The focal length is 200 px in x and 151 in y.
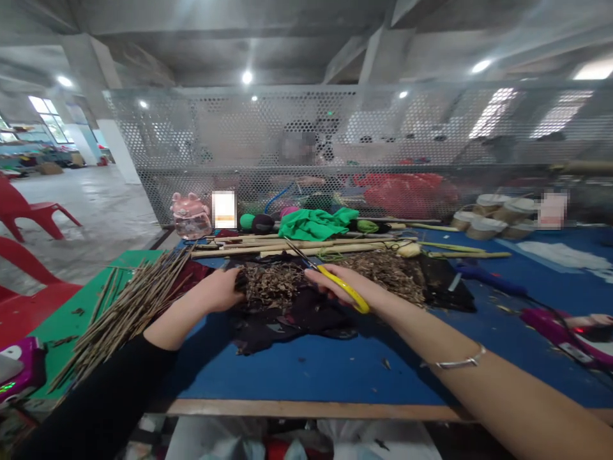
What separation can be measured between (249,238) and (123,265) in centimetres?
34.8

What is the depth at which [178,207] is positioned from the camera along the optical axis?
0.513 m

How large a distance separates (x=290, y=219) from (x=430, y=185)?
598 millimetres

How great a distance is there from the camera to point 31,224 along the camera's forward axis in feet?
6.287

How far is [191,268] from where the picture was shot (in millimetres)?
438

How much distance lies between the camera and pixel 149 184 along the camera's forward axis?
556mm

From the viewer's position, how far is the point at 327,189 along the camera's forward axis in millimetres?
1091

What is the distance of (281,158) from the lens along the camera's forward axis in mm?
1226

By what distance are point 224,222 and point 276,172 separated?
689 millimetres

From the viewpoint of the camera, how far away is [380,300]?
0.966 feet

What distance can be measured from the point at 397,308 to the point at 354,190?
93.8 centimetres

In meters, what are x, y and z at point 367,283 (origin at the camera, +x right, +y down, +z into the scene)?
(0.081, 0.102, 0.316)

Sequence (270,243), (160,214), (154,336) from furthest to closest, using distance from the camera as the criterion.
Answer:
(160,214), (270,243), (154,336)

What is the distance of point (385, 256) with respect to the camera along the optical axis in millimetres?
555

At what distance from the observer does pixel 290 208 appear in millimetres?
640

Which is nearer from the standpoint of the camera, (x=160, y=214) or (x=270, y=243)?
(x=270, y=243)

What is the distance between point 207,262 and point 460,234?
0.816 meters

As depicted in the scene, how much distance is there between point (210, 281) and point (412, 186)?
2.794 ft

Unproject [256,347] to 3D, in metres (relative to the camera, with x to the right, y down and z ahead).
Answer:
(-0.078, 0.244, 0.303)

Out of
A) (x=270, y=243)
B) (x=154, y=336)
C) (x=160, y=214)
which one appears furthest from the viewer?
(x=160, y=214)

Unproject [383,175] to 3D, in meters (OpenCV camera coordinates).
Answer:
(0.293, -0.290, 0.906)

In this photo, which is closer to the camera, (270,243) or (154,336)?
(154,336)
